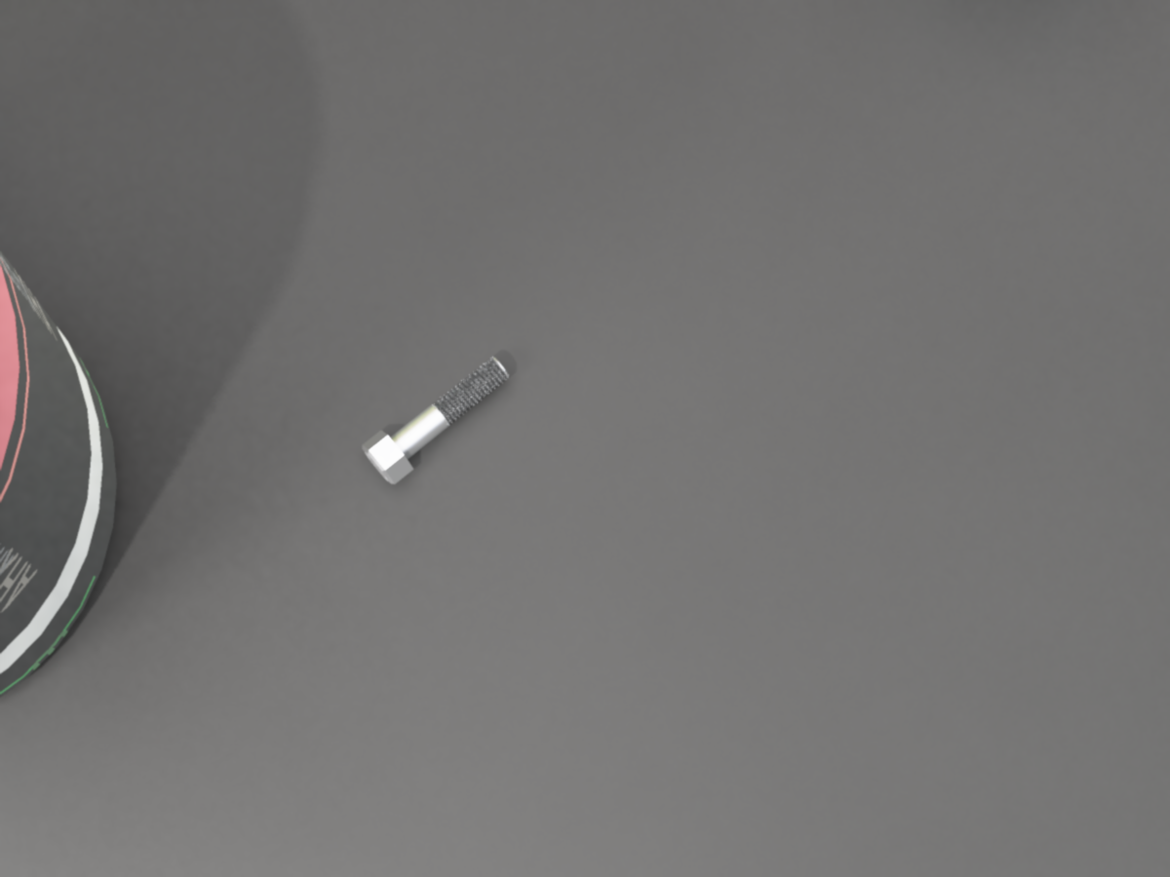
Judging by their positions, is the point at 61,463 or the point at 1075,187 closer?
the point at 61,463

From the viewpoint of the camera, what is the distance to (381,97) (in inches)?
20.86

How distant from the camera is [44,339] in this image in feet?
1.484

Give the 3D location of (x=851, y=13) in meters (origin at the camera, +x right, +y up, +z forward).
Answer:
(0.048, 0.077, 0.533)

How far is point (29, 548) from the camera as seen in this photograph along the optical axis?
453mm

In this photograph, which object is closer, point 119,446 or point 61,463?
point 61,463

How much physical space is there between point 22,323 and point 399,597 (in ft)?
0.343

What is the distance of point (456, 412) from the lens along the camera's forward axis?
0.513 m

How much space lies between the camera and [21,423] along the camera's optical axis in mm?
426

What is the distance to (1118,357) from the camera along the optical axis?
0.520m

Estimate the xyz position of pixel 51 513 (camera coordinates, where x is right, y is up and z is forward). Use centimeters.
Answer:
(-8.3, -1.2, 45.8)

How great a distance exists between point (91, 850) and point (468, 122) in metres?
0.144

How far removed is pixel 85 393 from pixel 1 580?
0.051 meters

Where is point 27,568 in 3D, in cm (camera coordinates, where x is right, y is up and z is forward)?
(-8.6, -2.0, 45.8)

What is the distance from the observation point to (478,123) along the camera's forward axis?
52.9 centimetres

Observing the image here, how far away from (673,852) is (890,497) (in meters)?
0.072

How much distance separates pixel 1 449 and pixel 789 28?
18.2cm

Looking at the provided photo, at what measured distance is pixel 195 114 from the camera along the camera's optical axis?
529mm

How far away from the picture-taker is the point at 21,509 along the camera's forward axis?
1.442ft

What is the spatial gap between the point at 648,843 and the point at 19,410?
0.465ft
